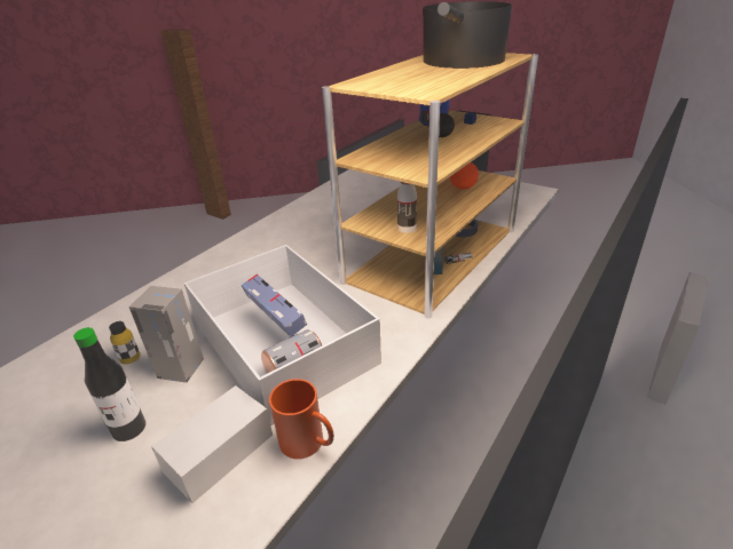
Q1. Estimate the distance from the camera to the box near [213, 443].
A1. Approximately 784mm

Q2. Checking: how far is the bottle near [109, 389] from my camera right now?
A2. Approximately 815mm

Q3. Please identify which of the point at [603, 392] and the point at [242, 386] is nearest the camera.
A3. The point at [242, 386]

Q4. Roughly how far is the pot near [465, 34] from the bottle near [109, 389] in the actual scene?
A4. Approximately 990mm

Q5. Which is closer to the camera if you compare the pot near [465, 34] and the point at [452, 253]?
A5. The pot near [465, 34]

Q6. What's the depth to the point at [564, 482]?
A6. Approximately 1635mm

Q7. The point at [285, 399]: more than 1000mm from the lens or not? (Y/N)
A7. N

